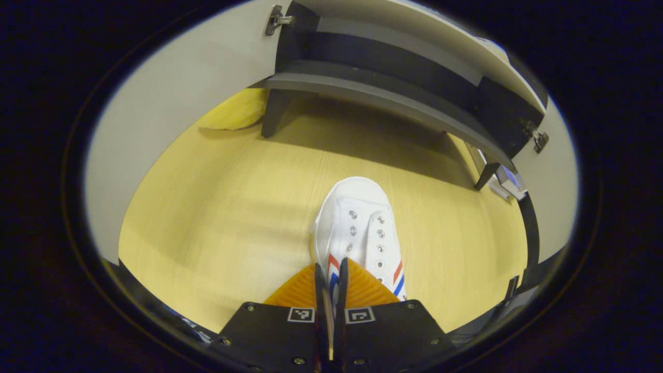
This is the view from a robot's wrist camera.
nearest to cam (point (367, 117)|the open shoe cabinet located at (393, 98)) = open shoe cabinet located at (393, 98)
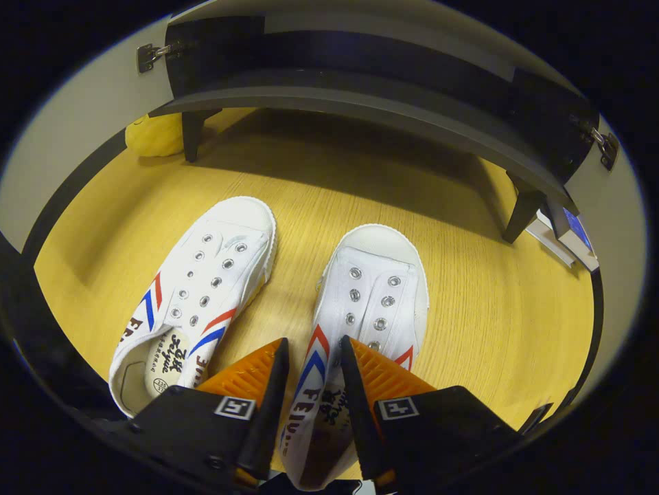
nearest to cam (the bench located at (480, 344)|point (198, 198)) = bench located at (480, 344)
